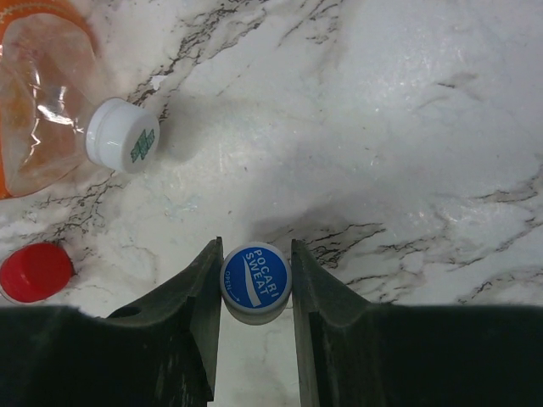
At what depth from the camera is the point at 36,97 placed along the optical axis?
0.143 m

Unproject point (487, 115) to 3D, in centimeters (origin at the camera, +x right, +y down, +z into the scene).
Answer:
(8.6, -3.6, 13.3)

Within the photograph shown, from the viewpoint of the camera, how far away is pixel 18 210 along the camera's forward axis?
208 millimetres

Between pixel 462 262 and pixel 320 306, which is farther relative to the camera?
pixel 462 262

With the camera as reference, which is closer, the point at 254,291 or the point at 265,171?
the point at 254,291

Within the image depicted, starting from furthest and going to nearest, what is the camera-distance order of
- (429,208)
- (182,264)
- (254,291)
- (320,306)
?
1. (182,264)
2. (429,208)
3. (254,291)
4. (320,306)

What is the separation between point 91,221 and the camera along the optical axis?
195mm

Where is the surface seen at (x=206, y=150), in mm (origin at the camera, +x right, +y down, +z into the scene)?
(-34, -28, 167)

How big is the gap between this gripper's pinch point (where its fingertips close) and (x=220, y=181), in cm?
4.3

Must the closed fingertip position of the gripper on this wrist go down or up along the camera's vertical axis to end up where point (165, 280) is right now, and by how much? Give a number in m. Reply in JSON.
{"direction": "down", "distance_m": 0.023}

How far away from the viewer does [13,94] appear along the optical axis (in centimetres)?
14.0

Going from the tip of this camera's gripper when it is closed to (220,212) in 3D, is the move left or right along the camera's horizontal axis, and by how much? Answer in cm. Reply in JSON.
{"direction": "left", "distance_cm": 2.2}

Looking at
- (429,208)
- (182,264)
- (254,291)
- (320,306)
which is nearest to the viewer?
(320,306)

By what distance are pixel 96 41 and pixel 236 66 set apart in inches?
3.09

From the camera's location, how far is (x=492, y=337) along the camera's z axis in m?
0.032

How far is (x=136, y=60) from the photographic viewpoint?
0.167m

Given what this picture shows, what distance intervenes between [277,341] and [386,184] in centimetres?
10.1

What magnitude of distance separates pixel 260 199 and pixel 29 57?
0.115m

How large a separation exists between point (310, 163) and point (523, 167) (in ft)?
0.286

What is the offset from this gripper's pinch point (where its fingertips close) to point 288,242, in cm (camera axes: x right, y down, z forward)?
(1.3, -0.1, 1.7)

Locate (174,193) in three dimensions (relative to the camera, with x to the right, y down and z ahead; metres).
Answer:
(-0.053, -0.006, 0.177)

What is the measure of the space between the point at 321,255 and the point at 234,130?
0.074 metres

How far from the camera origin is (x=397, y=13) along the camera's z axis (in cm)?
13.3

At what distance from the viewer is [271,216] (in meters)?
0.165

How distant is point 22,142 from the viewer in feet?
0.483

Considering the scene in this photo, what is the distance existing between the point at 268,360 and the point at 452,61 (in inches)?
6.69

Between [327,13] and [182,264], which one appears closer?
[327,13]
